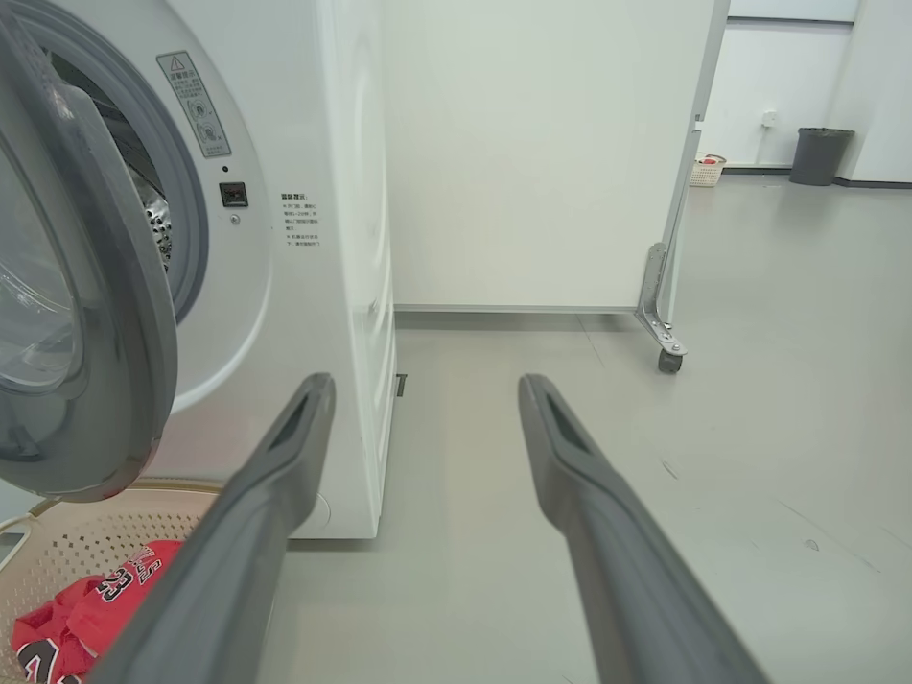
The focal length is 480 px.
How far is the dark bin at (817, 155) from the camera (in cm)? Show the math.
Physical size ~ 23.2 cm
Edge pixels: (795, 151), (841, 160)
Size in pixels = sqrt((841 - 795)**2 + (160 - 151)**2) = 47 px
Depth = focal length * physical size / size in pixels = 480 * 23.2 / 47 = 236.9 cm
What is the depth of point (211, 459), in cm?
52.5
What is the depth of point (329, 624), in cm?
52.8
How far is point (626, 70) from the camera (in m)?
0.835
